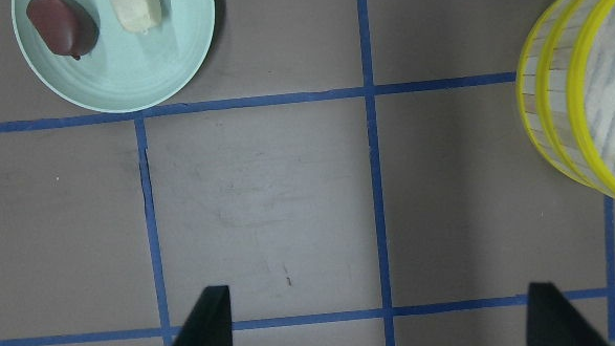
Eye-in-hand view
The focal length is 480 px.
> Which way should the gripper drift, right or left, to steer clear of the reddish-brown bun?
right
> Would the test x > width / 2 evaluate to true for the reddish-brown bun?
no
